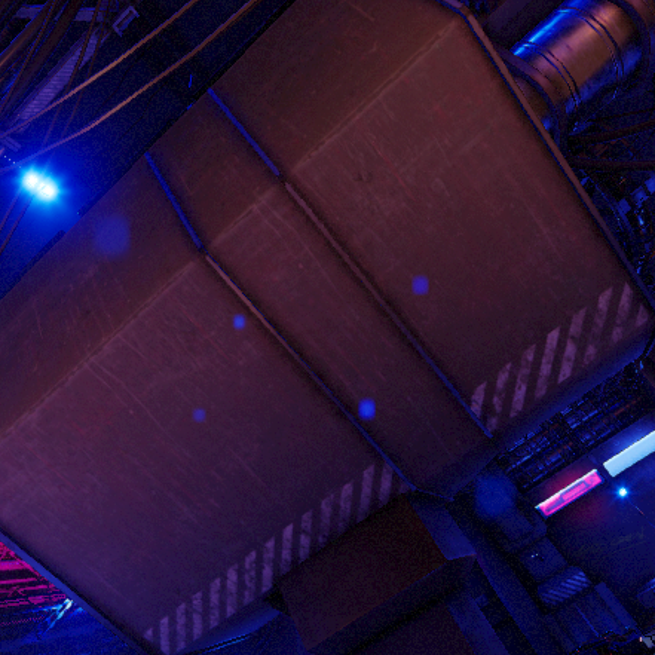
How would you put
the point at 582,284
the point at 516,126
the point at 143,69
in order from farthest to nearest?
the point at 143,69 → the point at 582,284 → the point at 516,126

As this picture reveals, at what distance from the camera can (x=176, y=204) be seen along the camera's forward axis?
7.03 meters

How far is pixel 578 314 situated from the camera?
7.02 metres

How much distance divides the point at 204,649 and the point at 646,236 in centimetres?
1415

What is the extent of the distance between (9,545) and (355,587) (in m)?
5.77

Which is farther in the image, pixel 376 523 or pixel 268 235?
pixel 376 523

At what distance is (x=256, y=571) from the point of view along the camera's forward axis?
778cm

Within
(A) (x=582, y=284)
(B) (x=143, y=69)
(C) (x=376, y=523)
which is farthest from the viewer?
(B) (x=143, y=69)

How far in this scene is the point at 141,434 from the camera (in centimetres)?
708

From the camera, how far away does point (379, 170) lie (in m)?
6.40

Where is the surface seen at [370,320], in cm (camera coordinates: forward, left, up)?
(686, -59, 8)

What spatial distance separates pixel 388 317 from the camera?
6.87 metres

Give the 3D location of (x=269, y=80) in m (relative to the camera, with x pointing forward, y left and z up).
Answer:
(7.20, 0.88, 3.59)

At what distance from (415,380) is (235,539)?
3967 mm

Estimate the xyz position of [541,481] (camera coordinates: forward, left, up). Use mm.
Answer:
(32184, -14173, -10423)

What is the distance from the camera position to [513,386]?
7.23 metres

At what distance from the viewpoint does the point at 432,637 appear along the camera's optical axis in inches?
275

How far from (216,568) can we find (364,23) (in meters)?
8.58

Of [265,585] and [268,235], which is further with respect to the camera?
[265,585]

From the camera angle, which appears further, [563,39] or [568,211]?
[563,39]

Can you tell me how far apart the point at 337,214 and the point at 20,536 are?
24.0 ft

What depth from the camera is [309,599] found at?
7507mm

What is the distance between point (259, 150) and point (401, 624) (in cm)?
740
